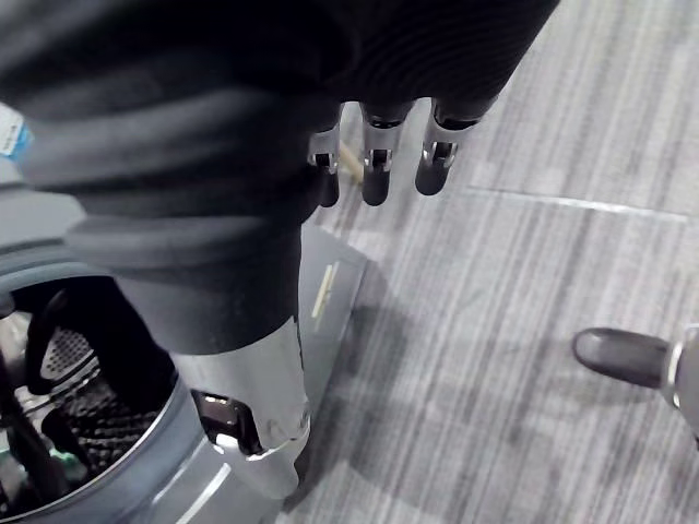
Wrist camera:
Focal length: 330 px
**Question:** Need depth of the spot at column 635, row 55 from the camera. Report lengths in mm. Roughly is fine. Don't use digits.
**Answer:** five hundred forty-one millimetres

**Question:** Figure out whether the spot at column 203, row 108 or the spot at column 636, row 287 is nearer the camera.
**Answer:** the spot at column 203, row 108

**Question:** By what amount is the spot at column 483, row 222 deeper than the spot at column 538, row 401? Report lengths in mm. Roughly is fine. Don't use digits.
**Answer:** ninety millimetres

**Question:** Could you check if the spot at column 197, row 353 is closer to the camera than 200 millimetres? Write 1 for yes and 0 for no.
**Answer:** 1

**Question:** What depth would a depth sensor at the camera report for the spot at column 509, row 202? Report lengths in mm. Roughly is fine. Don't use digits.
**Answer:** five hundred eighty-three millimetres

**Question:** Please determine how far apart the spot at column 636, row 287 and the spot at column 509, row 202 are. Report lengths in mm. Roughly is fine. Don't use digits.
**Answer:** two hundred twenty-four millimetres

